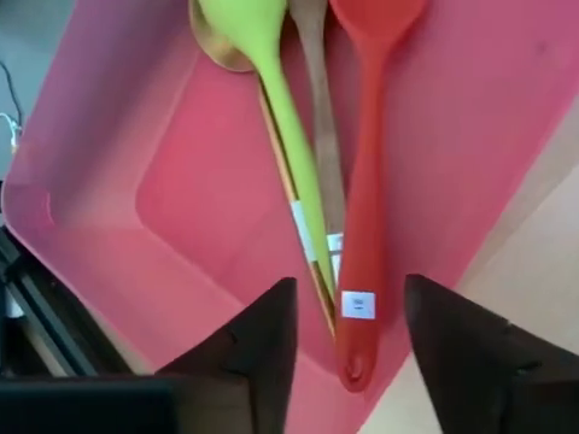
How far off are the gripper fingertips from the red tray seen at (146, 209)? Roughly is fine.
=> I'd put it at 6 inches.
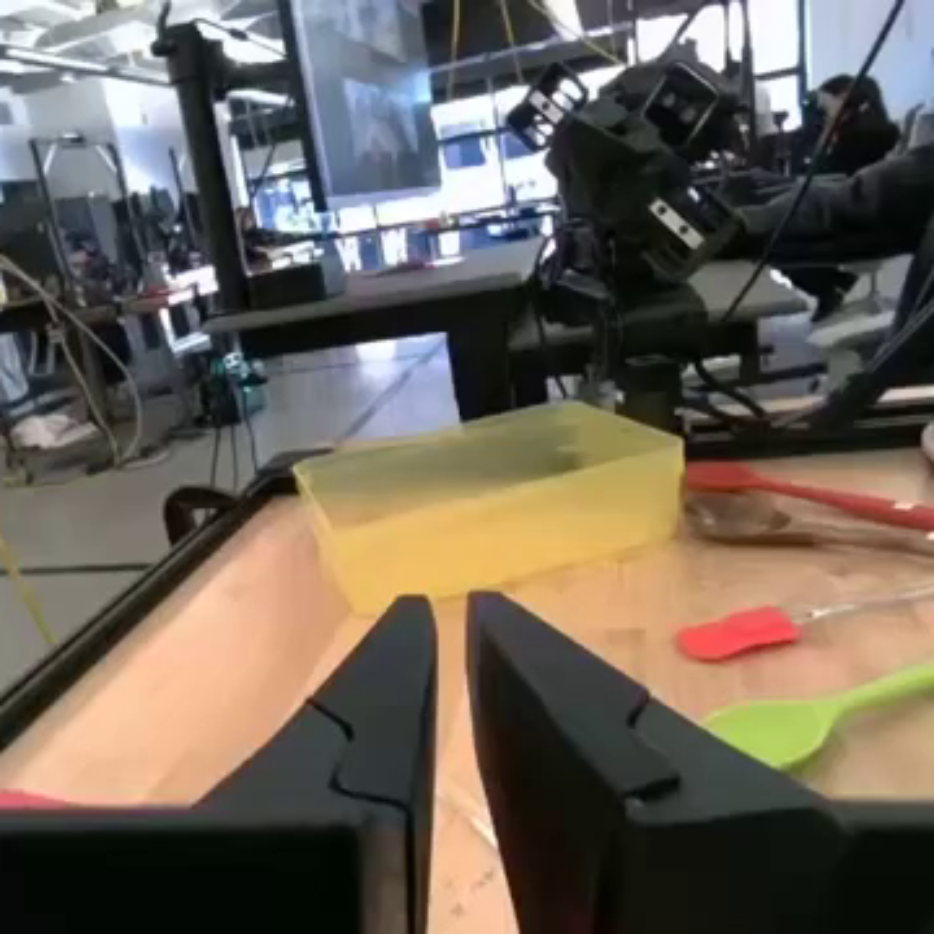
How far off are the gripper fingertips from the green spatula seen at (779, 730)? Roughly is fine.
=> I'd put it at 12 inches.
